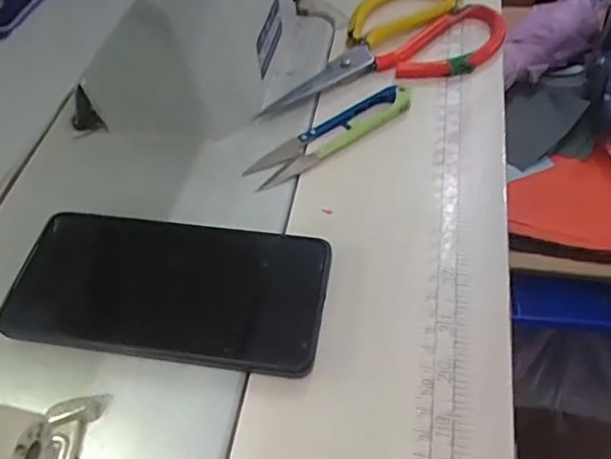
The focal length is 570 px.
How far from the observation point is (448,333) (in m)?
0.28

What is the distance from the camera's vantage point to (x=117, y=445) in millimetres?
262

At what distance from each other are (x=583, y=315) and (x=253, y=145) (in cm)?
39.3

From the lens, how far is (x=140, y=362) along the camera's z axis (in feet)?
0.92

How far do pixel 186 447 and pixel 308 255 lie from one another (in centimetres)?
11.1

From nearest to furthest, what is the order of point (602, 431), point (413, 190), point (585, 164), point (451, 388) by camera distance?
point (451, 388)
point (413, 190)
point (585, 164)
point (602, 431)

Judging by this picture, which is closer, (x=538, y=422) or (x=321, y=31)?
(x=321, y=31)

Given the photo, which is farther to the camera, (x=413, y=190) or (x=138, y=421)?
(x=413, y=190)

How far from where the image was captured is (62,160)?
1.286ft

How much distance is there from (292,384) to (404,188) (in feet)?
0.44

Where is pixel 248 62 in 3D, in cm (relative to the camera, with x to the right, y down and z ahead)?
(-3.6, -10.5, 35.7)

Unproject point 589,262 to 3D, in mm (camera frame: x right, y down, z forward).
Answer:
(279, 32, 563)

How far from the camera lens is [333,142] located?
0.36 meters

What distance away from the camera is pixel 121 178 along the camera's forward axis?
1.302ft

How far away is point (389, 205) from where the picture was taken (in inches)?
13.01

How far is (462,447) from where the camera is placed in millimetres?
250

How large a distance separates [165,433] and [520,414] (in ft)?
1.91

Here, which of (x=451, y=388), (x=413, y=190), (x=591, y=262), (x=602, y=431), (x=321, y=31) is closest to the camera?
(x=451, y=388)

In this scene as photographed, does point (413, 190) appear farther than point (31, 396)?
Yes

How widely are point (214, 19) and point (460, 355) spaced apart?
0.22m

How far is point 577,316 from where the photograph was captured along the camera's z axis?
0.57m

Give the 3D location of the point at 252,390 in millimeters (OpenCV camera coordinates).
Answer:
(-25, 76, 270)

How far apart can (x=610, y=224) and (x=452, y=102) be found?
318mm
